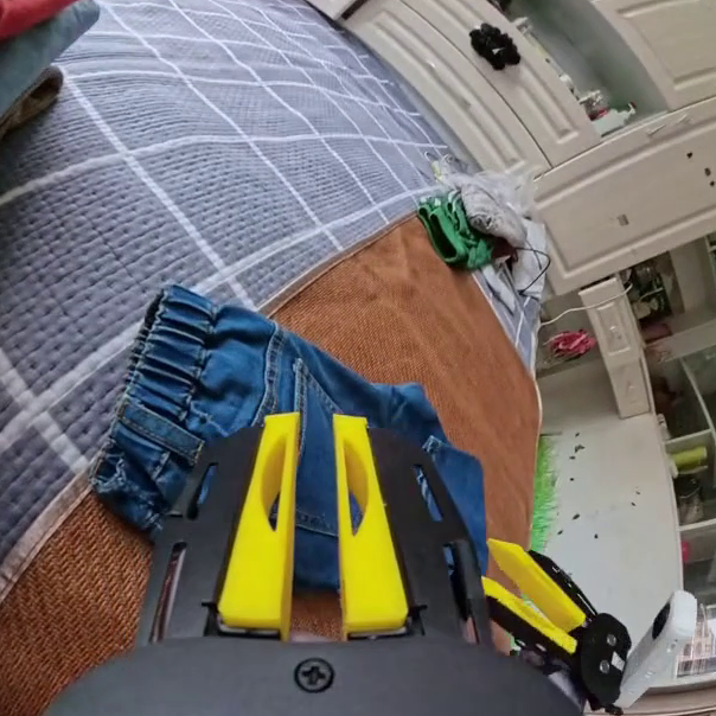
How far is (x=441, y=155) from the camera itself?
5.158ft

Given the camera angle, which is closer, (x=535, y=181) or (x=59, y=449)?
(x=59, y=449)

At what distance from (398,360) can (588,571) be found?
2.082 m

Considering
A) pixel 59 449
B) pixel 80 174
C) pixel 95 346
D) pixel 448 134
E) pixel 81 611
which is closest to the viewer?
pixel 81 611

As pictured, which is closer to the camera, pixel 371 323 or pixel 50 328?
pixel 50 328

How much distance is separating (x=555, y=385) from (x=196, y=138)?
3315 millimetres

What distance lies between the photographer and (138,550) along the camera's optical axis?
20.0cm

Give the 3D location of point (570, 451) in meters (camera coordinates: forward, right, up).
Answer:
(2.372, 1.767, -0.680)

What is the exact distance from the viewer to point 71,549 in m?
0.157

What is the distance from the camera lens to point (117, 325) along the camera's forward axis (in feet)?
0.877

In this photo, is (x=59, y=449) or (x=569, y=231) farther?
(x=569, y=231)

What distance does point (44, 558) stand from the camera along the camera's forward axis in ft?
0.453

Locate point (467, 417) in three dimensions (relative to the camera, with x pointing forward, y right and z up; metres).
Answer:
(0.729, 0.251, -0.128)

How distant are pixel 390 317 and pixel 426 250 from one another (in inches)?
14.27

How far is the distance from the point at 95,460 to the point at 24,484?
0.212ft

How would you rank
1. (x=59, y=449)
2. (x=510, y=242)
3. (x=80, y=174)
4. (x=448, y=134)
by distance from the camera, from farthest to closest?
(x=448, y=134)
(x=510, y=242)
(x=80, y=174)
(x=59, y=449)

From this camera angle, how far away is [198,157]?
43.5 centimetres

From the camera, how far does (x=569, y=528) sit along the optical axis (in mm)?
1857

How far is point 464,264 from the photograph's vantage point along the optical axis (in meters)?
1.021

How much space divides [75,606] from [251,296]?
1.251 ft

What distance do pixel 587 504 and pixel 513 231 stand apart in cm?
188.0

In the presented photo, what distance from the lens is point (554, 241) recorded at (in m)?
1.781

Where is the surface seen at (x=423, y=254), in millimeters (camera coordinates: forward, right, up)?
(882, 178, 280)
